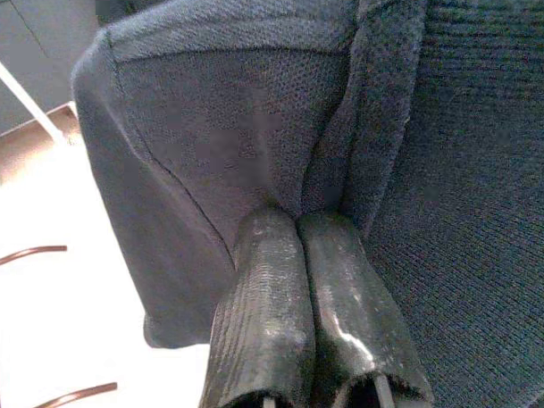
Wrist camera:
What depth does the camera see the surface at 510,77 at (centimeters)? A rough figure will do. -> 6cm
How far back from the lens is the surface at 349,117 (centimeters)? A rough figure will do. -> 7cm
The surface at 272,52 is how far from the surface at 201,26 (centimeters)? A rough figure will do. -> 2cm
